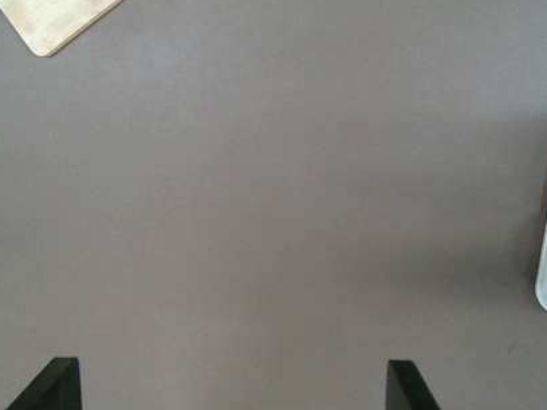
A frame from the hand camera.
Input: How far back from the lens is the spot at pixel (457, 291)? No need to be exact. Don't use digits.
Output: Sixty-four centimetres
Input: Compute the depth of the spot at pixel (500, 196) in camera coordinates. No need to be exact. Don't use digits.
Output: Sixty-two centimetres
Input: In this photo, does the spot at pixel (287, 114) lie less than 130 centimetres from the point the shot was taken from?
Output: Yes
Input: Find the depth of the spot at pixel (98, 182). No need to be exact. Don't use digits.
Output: Sixty-three centimetres
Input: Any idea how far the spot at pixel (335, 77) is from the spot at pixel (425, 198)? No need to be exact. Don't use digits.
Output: Eighteen centimetres
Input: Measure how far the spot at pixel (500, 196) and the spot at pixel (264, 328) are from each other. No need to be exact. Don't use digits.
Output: Thirty-three centimetres
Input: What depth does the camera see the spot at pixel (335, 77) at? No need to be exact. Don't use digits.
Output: Sixty centimetres
